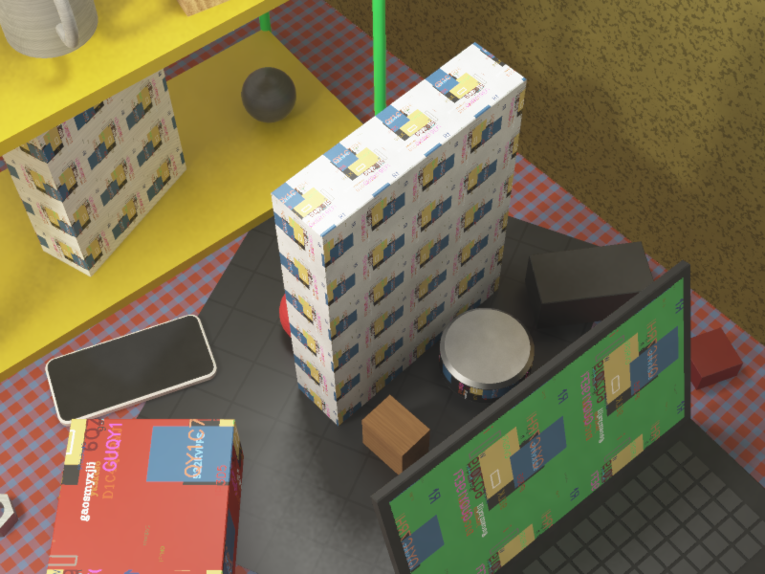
distance camera the box at (399, 230)
0.906 meters
depth from camera for the phone at (130, 369)
1.096 meters
Estimate the distance that separates the can at (485, 354) and the phone at (130, 369).
0.324 meters
The can at (485, 354) is how far from the camera?
1.071 meters
Between the block at (712, 359) and point (622, 134), which is nearer the lens?
the block at (712, 359)
Need to know the nearer one: point (731, 308) or point (732, 19).
point (732, 19)
